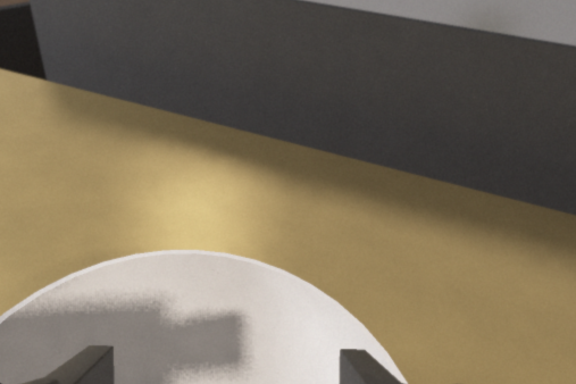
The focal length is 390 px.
Point (457,291) is at a depth of 30.8 cm.
The lateral move that lines the hand up with point (457,291) is 17.4 cm to the right.
